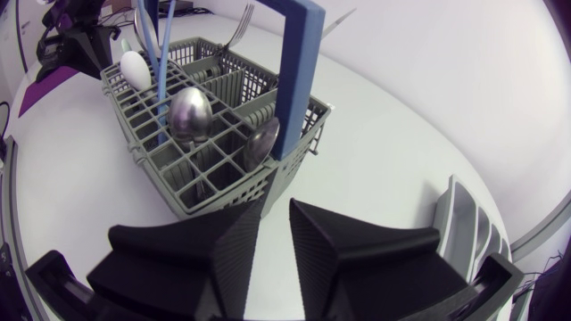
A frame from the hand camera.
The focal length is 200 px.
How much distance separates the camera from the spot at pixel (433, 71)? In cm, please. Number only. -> 42.6
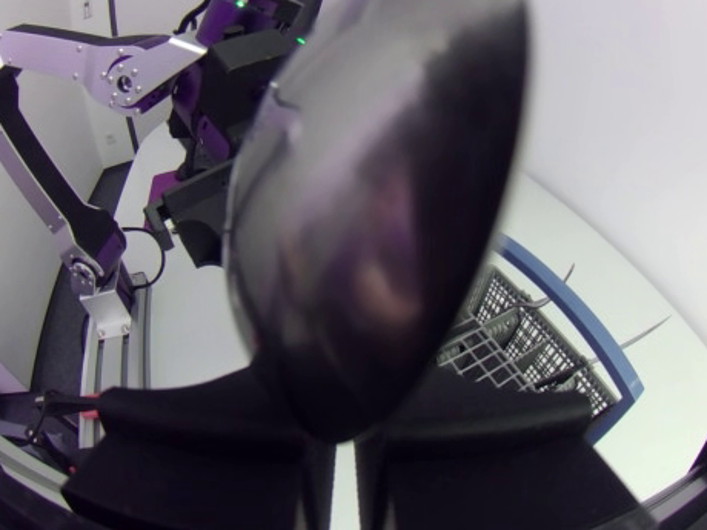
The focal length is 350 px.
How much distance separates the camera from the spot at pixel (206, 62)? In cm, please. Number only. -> 14.8
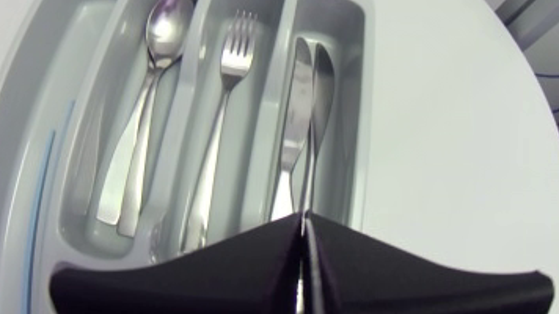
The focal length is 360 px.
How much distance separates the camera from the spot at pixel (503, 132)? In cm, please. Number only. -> 31.5
